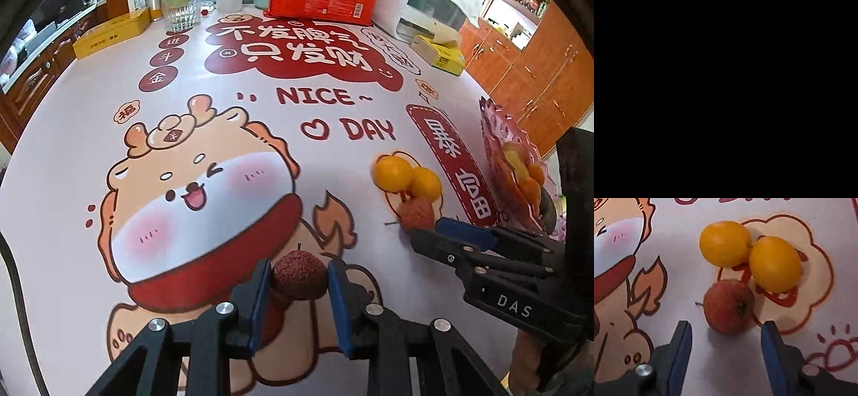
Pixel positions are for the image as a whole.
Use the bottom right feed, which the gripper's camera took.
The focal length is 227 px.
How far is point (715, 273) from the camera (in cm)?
16.5
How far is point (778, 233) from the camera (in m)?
0.167
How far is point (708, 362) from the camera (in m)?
0.137
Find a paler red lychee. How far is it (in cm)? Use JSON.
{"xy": [728, 307], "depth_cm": 12.4}
